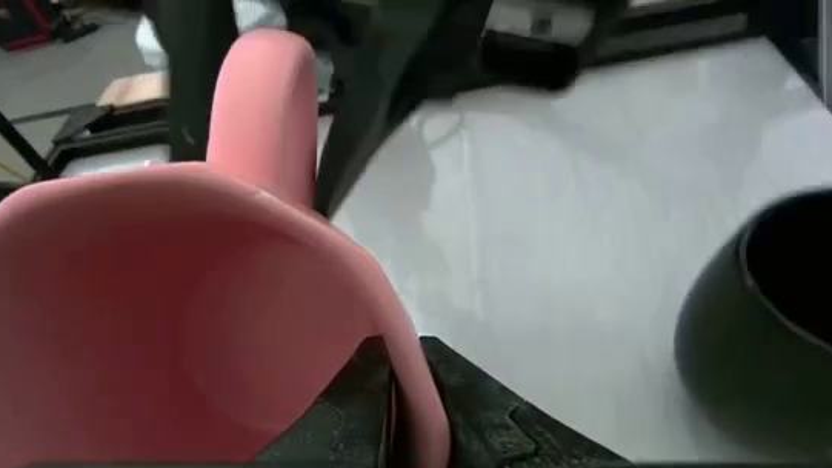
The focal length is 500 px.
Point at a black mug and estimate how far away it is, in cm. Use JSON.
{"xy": [762, 320], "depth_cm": 17.9}
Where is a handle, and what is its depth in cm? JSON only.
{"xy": [263, 116], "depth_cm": 10.0}
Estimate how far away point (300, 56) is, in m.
0.109
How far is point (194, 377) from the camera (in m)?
0.131
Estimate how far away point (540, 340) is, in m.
0.307
